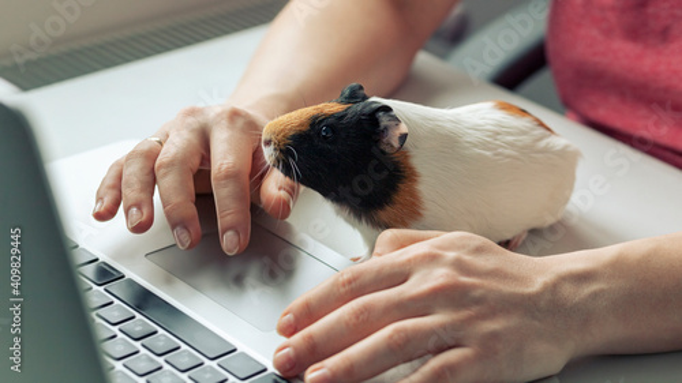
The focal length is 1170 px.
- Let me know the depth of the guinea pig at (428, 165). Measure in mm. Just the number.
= 709
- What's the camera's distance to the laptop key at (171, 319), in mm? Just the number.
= 676
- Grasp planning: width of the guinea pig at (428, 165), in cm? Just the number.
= 7.4
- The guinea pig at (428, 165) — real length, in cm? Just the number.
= 19.2
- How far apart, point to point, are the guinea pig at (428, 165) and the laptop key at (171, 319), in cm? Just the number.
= 17.9
